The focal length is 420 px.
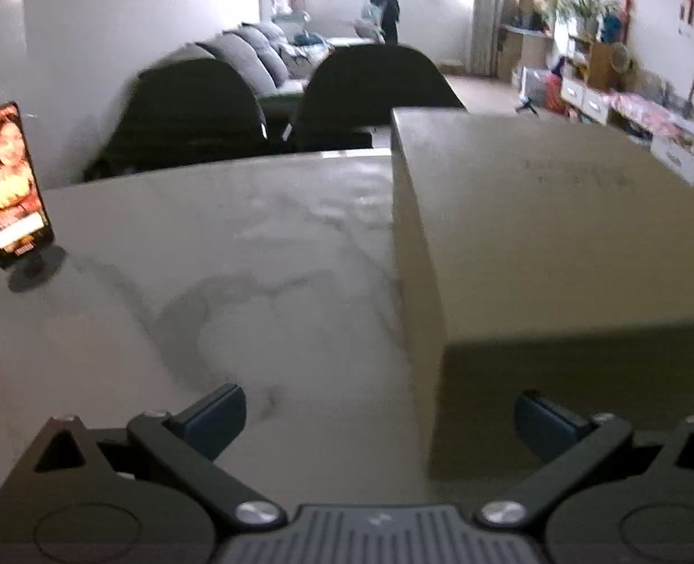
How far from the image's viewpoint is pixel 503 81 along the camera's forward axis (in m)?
4.103

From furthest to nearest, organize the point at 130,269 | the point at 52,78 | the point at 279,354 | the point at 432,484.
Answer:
the point at 52,78 > the point at 130,269 > the point at 279,354 > the point at 432,484

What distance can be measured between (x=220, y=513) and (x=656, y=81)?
3175mm

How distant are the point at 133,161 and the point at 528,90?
3.468 metres

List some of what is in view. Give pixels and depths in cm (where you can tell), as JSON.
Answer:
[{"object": "marble table", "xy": [220, 259], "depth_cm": 37.3}, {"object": "large closed box", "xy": [576, 237]}, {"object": "stand", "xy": [5, 186]}]

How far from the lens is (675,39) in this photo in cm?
171.6

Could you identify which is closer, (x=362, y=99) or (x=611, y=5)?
(x=362, y=99)

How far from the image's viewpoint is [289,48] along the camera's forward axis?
259.0cm

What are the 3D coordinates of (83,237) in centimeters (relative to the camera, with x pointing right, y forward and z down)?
(-31.3, 42.8, -5.4)

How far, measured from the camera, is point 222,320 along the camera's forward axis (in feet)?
1.028

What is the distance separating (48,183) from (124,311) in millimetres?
852

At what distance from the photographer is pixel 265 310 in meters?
0.318

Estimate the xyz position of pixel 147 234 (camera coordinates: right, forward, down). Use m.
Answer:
(-0.215, 0.417, -0.052)

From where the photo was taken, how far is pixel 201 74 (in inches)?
36.10

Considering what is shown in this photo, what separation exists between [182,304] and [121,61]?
131.4 centimetres

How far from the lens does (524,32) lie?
141.34 inches

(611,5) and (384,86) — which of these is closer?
(384,86)

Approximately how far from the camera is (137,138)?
949mm
